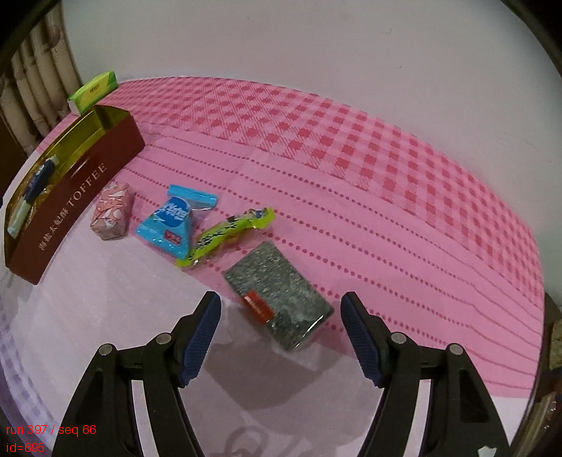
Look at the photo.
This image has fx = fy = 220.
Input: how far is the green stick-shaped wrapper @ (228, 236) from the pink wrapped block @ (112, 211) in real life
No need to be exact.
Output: approx 10 cm
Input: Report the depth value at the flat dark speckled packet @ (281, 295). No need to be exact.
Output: Around 11 cm.
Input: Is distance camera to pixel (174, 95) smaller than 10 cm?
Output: no
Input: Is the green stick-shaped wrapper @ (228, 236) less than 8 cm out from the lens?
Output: no
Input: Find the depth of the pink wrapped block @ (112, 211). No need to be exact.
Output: 14 cm or so.
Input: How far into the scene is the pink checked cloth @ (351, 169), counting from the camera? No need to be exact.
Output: Approximately 19 cm.
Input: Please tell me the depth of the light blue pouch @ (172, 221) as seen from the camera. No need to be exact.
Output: The light blue pouch @ (172, 221) sits about 14 cm away.
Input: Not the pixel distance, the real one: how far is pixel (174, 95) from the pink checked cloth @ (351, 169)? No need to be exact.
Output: Roughly 31 cm in a straight line.
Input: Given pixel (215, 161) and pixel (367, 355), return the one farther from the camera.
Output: Pixel (215, 161), by depth.
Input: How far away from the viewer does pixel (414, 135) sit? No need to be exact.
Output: Pixel (414, 135) sits about 23 cm away.
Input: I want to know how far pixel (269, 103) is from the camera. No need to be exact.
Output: I'd estimate 25 cm.
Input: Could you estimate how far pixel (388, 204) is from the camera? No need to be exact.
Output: 18 cm from the camera.
